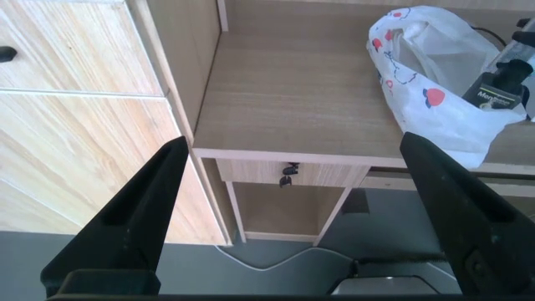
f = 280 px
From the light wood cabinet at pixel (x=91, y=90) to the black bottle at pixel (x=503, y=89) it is 0.586 meters.
